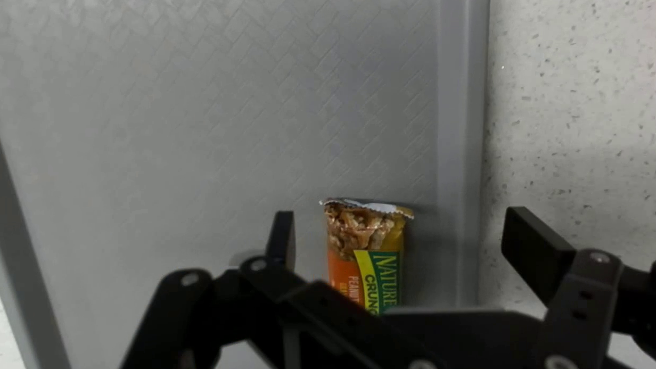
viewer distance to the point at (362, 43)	20.4 cm
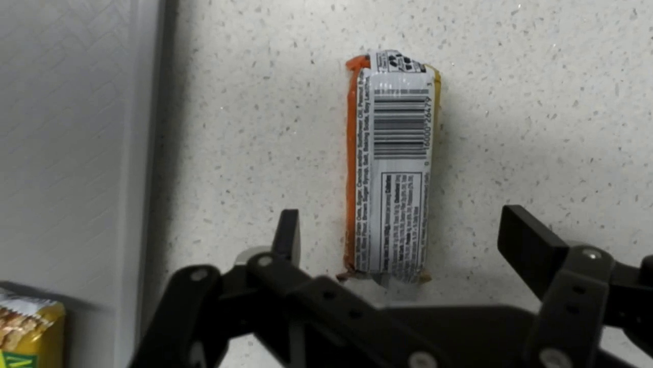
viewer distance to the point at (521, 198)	20.6 cm
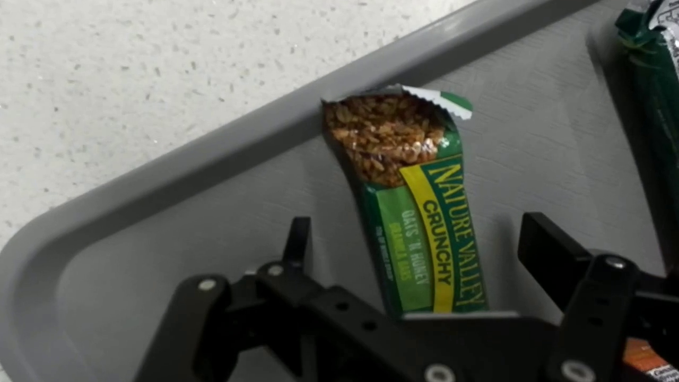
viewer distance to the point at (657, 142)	15.9 cm
